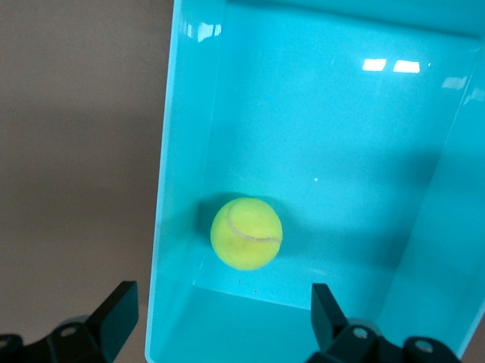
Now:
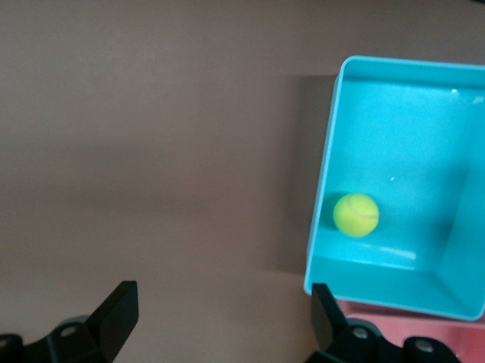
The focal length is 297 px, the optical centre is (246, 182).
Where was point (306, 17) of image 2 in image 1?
out of view
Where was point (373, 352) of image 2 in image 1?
on the gripper
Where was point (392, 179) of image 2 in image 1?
[313, 174]
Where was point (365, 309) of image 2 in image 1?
out of view
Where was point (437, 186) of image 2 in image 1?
[382, 191]
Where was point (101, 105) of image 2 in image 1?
out of view
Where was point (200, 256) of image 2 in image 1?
[21, 279]
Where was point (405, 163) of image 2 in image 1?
[334, 151]
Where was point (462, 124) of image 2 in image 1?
[429, 90]
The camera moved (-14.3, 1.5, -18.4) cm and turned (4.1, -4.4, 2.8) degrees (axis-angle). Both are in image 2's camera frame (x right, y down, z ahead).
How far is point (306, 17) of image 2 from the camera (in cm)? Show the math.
Same point in image 1: out of view, so can't triangulate
Depth ≈ 42.3 cm
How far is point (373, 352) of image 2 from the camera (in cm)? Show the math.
Same point in image 1: it moves with the camera, so can't triangulate
Depth ≈ 9.6 cm
